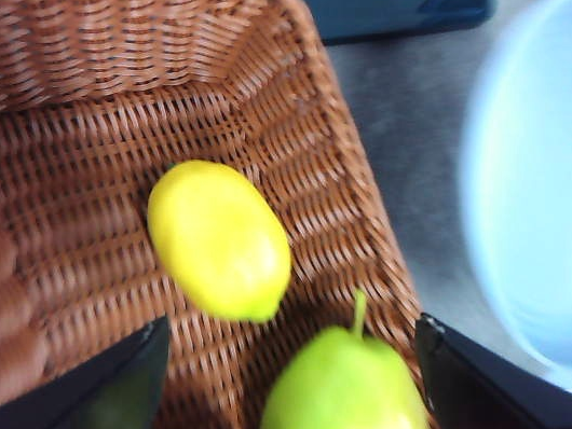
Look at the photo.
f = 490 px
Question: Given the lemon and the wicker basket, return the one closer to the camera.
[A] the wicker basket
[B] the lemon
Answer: B

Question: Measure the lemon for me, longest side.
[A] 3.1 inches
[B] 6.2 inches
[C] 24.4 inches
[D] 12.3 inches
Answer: A

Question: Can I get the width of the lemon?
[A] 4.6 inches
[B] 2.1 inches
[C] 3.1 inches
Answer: B

